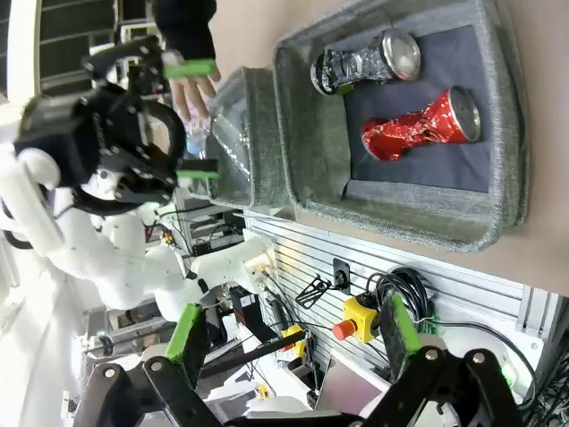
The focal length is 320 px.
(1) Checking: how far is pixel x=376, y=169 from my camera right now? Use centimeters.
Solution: 38.9 cm
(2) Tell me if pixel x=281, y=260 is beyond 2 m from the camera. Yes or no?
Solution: No
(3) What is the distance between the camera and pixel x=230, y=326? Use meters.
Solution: 3.313 m
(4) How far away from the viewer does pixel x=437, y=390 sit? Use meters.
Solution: 0.086 m
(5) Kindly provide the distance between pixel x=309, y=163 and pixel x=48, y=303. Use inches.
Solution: 163.6 in
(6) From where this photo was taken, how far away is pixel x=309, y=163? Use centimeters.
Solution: 44.2 cm
